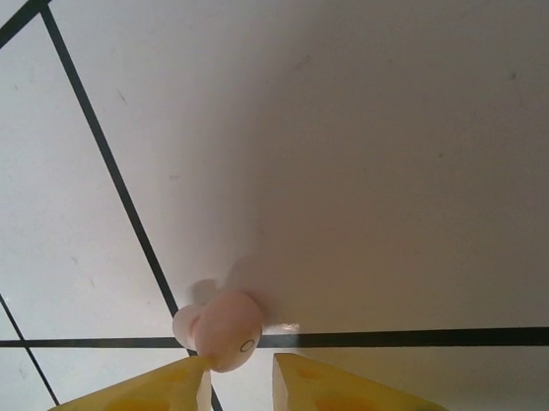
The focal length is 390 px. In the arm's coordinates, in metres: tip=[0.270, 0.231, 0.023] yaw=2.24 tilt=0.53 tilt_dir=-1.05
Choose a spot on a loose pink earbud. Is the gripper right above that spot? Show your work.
Loose pink earbud: at (226, 330)
Going straight down, the gripper lands at: (248, 365)
Offset right in the image ≈ -0.005 m
Offset up in the image ≈ 0.009 m
Image right, in the arm's axes = (cos(yaw), sin(yaw)) = (cos(2.24), sin(2.24)) = (-0.620, 0.784)
Image up, in the arm's axes = (-sin(yaw), cos(yaw)) = (-0.784, -0.620)
Move = offset right × image right + offset up × image up = -0.005 × (-0.620, 0.784) + 0.009 × (-0.784, -0.620) = (-0.004, -0.009) m
Goal = tip + move = (0.270, 0.231) + (-0.004, -0.009) = (0.266, 0.222) m
Distance to move = √((-0.004)² + (-0.009)²) = 0.010 m
Lined up (within 0.02 m)? 0.010 < 0.02, so yes
